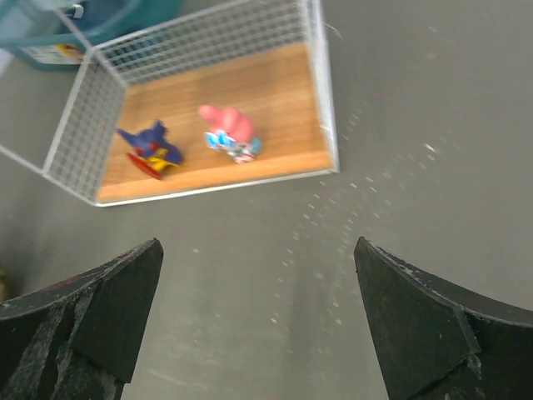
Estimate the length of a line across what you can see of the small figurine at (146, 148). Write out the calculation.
True span ≈ 4.1 cm
Opposite edges: (130, 159), (164, 138)
Apparent span = √((164 - 130)² + (159 - 138)²) = 40 px
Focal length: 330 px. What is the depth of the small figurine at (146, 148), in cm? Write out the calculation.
Distance from the camera = focal length × true span / apparent span = 330 × 4.1 / 40 = 33.8 cm
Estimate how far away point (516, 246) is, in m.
0.258
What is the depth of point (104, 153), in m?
0.429
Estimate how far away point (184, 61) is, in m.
0.464
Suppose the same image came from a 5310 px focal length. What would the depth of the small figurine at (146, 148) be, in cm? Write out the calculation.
Distance from the camera = focal length × true span / apparent span = 5310 × 4.1 / 40 = 544.3 cm
